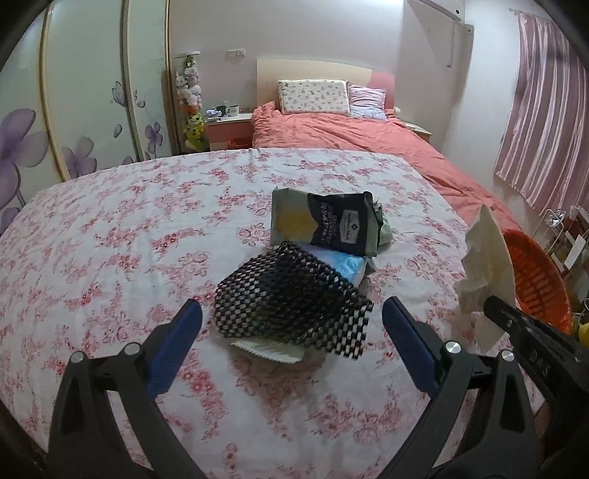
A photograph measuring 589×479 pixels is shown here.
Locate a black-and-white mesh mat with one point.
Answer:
(295, 302)

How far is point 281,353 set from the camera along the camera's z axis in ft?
0.441

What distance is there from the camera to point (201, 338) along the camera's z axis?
0.159m

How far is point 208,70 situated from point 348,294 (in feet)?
7.738

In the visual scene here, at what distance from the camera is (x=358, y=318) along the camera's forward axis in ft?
0.421

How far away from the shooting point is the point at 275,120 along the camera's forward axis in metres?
1.505

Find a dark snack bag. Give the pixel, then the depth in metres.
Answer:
(328, 225), 0.190 metres

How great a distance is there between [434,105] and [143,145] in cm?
318.6

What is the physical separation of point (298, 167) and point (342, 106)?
1.861 metres

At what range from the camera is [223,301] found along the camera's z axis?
167 mm

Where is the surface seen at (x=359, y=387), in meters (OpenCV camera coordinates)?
(0.049, 0.108, 0.137)

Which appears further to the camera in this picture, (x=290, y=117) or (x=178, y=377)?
(x=290, y=117)

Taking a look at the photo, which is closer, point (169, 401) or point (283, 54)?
point (169, 401)

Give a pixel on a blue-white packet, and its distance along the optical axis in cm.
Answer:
(346,265), 16.7 cm

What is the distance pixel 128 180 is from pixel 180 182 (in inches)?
5.62

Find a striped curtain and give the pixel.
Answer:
(545, 111)

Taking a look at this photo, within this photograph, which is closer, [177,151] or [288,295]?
[288,295]

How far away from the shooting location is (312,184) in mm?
342

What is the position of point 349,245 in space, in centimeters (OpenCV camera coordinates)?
(4.6, 0.4, 18.3)

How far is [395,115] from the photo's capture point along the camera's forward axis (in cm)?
204.5

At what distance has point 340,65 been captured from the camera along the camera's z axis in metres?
1.703
